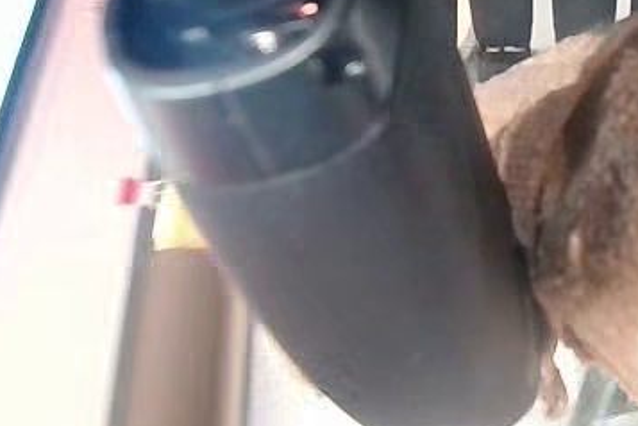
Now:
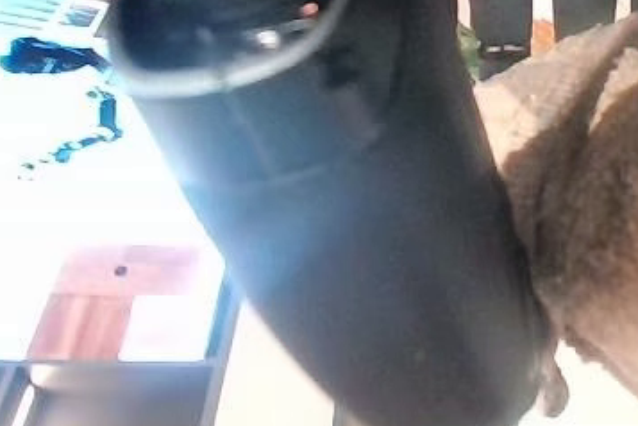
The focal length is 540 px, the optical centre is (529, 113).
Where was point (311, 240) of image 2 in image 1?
moved
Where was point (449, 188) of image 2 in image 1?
on the gripper
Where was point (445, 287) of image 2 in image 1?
on the gripper
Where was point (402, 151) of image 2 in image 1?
on the gripper
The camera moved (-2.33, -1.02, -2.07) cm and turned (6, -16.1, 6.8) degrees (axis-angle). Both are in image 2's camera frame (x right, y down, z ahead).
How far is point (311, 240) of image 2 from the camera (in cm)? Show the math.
Same point in image 1: it moved, so can't triangulate
Estimated depth ≈ 6.1 cm
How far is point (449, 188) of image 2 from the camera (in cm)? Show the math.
Same point in image 1: it moves with the camera, so can't triangulate
Estimated depth ≈ 6.6 cm
